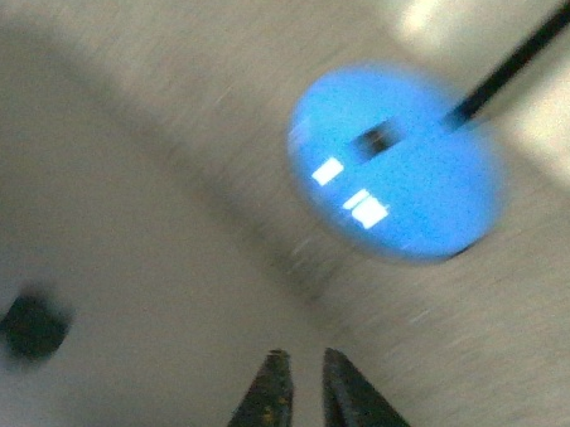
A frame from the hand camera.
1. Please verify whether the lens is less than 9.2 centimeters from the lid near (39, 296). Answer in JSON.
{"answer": false}
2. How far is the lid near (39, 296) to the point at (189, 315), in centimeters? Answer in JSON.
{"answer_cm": 6.4}
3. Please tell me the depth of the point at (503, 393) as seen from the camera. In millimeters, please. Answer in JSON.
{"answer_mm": 260}
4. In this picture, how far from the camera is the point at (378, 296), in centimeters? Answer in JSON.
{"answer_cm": 26.8}
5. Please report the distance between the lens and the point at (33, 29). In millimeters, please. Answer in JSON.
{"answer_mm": 290}
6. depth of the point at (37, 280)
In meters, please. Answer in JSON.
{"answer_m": 0.207}
